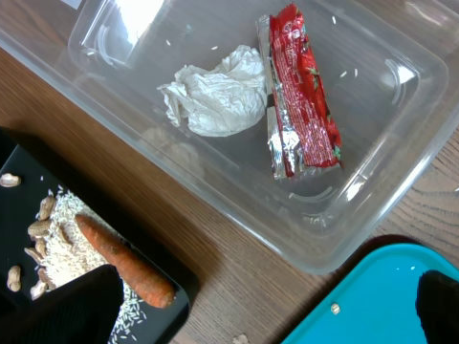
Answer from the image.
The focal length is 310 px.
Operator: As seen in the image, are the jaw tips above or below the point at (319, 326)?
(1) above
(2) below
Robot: 1
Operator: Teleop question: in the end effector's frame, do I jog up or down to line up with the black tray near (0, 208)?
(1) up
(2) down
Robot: 2
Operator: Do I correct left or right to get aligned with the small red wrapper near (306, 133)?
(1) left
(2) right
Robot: 2
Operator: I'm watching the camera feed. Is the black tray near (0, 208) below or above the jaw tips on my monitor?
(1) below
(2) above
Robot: 2
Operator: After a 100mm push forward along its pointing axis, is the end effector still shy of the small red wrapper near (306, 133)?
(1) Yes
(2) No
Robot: 1
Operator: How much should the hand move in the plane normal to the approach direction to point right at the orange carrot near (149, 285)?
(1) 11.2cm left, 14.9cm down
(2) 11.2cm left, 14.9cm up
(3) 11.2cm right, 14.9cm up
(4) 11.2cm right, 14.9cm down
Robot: 1
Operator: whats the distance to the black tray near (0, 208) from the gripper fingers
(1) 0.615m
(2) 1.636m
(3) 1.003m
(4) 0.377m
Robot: 4
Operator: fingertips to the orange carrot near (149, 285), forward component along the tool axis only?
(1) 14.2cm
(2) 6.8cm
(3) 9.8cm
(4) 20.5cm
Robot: 1
